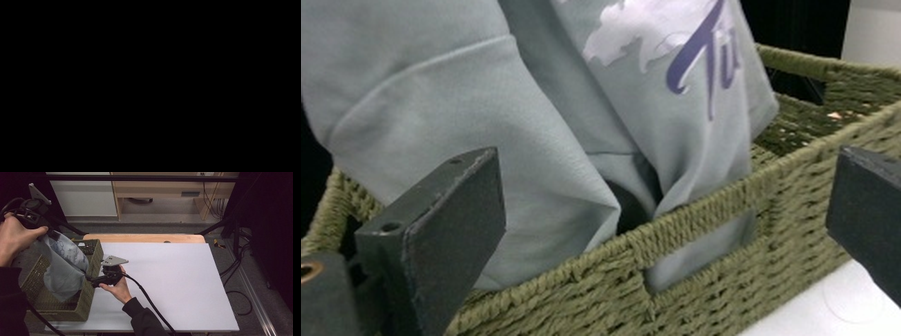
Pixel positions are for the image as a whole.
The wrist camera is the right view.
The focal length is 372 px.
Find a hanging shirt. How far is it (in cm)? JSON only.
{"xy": [531, 89], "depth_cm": 14.3}
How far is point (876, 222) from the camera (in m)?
0.080
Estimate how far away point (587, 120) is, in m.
0.166
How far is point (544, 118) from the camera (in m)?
0.146
